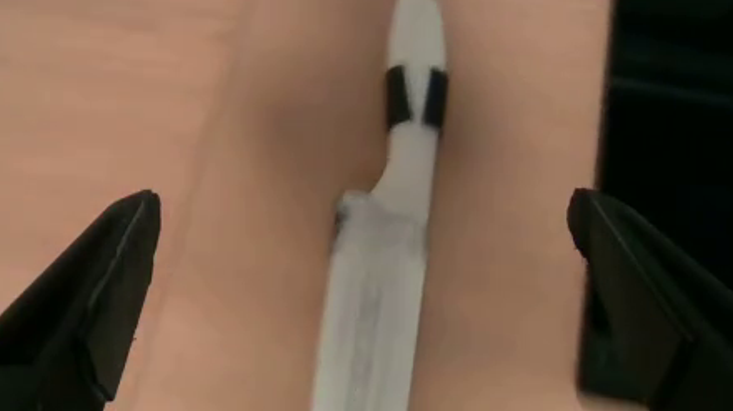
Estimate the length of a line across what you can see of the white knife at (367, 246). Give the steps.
Actual span ≈ 4.4 cm
Edge pixels: (335, 243), (426, 254)
Span in the image = √((426 − 335)² + (254 − 243)²) = 92 px
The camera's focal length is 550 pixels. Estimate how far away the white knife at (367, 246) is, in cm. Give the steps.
Distance from the camera = focal length × actual span ÷ span in the image = 550 × 4.4 ÷ 92 = 26.3 cm
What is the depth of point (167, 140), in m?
0.301
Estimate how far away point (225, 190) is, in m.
0.291
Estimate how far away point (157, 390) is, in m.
0.264
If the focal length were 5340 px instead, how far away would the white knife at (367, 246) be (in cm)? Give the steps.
Distance from the camera = focal length × actual span ÷ span in the image = 5340 × 4.4 ÷ 92 = 255.4 cm
